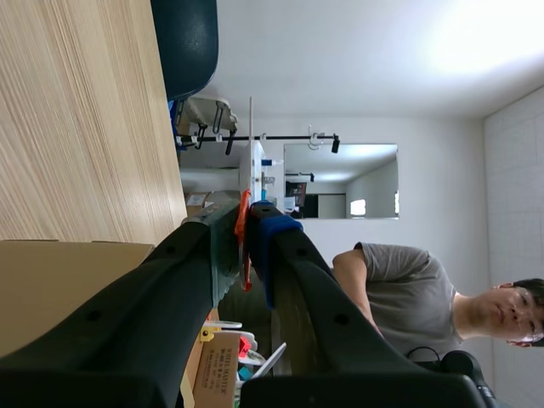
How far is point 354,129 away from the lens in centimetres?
261.4

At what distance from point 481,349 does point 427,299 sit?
2072 mm

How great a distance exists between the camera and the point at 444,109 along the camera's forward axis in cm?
241.2

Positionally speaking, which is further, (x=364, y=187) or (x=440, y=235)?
(x=364, y=187)

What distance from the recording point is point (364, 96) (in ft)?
7.264

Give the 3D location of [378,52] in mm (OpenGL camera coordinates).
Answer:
(517, 761, -1674)

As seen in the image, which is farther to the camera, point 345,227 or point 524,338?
point 345,227

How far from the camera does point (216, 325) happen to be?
0.731m

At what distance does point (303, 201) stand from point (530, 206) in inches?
62.04

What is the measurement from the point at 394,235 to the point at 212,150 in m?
1.562

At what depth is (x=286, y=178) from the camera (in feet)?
9.105

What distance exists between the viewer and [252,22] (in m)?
1.434

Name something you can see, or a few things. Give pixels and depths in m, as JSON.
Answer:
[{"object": "person", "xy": [399, 281], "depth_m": 0.998}, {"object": "paddle", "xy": [245, 229], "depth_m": 0.118}]

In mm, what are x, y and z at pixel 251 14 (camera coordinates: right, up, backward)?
(-107, 786, -1377)

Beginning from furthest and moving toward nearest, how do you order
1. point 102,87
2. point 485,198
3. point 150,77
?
point 485,198 → point 150,77 → point 102,87

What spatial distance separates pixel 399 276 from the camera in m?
0.984

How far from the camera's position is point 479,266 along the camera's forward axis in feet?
8.411

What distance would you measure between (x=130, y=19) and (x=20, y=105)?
0.219m
